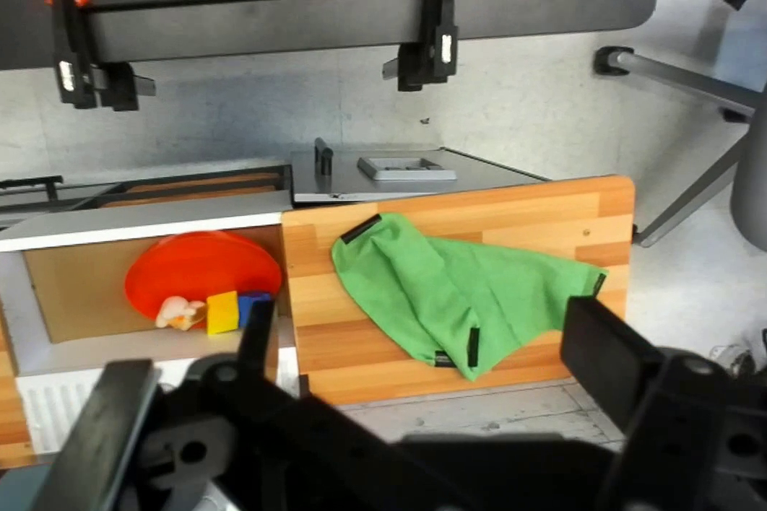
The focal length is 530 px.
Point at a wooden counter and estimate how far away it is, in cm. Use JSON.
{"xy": [333, 360], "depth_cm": 63.0}
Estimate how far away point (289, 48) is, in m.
0.43
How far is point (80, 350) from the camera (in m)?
0.67
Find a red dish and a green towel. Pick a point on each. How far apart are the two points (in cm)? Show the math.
Red dish: at (200, 268), depth ≈ 65.2 cm
Green towel: at (469, 281), depth ≈ 60.3 cm
Difference in the image plane ≈ 31.9 cm
Depth difference = 65.2 - 60.3 = 4.9 cm
Distance = sqrt(difference in the image plane^2 + depth difference^2) = sqrt(31.9^2 + 4.9^2) = 32.3 cm
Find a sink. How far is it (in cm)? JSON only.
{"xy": [80, 354], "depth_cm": 66.3}
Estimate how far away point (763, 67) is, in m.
1.14
